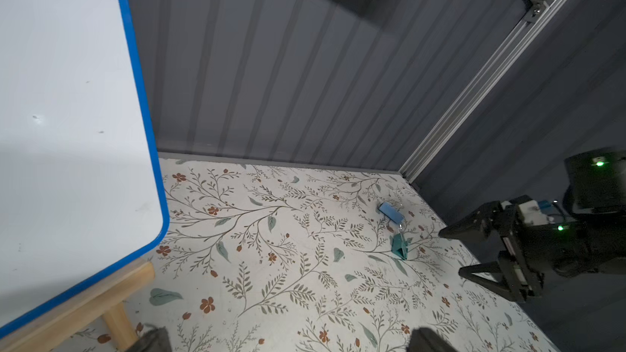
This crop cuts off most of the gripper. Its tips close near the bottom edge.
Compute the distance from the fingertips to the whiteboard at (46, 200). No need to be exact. About 15 cm.
